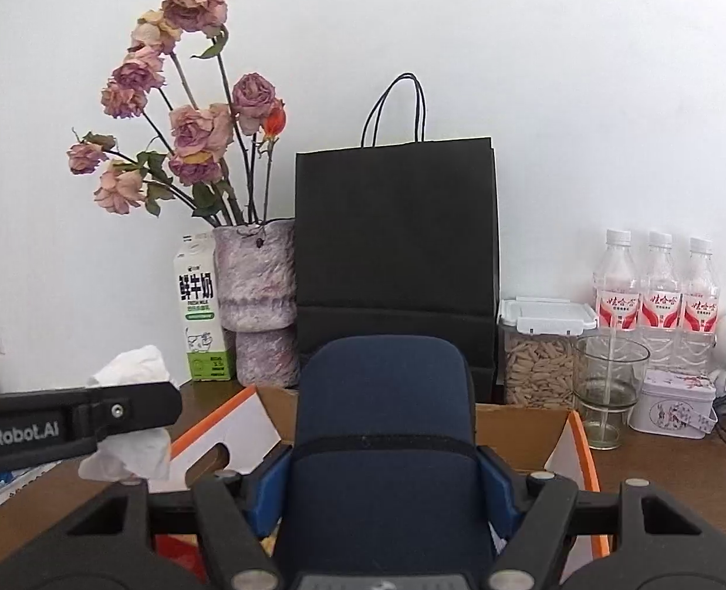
the box at (566, 438) depth estimate: 33.5 cm.
the spot at (633, 411) camera depth: 43.1 cm.
the spot at (124, 310) to the spot at (353, 61) depth separation: 26.4 cm.
depth reading for the spot at (326, 362): 14.2 cm.
estimated 3D distance, the box at (566, 438) to the spot at (353, 61): 57.6 cm.
